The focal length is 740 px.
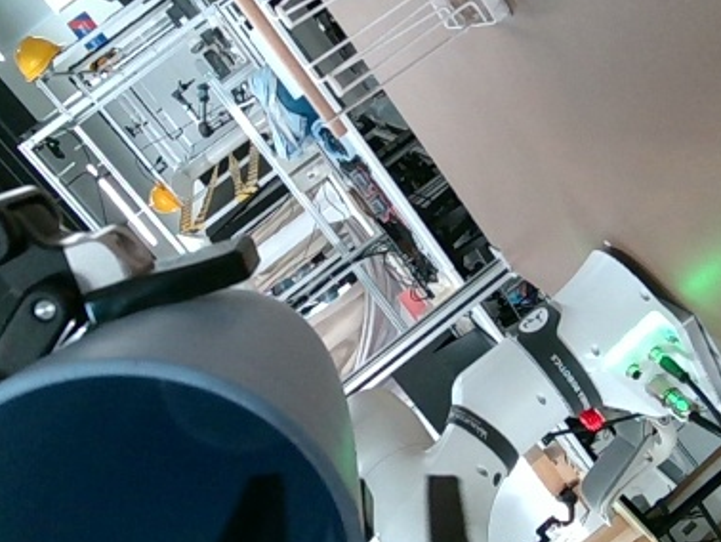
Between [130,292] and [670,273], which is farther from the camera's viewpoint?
[670,273]

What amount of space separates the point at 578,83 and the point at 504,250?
86.2 centimetres

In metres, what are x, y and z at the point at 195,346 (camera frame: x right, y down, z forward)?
(-0.033, 0.015, 0.149)

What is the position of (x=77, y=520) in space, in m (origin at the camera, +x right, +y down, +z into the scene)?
(-0.070, 0.061, 0.188)

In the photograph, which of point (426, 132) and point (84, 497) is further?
point (426, 132)

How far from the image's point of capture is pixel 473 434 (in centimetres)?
80.3

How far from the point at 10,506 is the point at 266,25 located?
0.60 m

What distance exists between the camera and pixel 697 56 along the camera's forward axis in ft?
1.43

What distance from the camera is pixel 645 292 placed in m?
0.76

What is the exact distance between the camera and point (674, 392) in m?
0.77

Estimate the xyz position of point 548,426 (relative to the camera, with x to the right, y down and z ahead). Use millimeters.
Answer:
(210, 173, 818)

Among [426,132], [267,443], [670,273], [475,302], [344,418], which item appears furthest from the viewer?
[475,302]

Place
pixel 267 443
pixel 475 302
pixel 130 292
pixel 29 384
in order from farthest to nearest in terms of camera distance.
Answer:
pixel 475 302, pixel 267 443, pixel 130 292, pixel 29 384

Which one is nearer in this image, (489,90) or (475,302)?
(489,90)

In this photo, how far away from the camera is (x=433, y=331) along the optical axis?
159.4 centimetres

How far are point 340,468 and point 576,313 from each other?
70.9 centimetres

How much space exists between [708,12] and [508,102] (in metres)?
0.42

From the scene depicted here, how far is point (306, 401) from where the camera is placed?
14.9 cm

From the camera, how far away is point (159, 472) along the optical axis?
0.692 feet

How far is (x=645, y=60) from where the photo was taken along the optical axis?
1.607 ft

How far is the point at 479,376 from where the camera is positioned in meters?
0.83

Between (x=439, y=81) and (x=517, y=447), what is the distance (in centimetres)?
49.8

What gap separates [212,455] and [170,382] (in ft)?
0.08
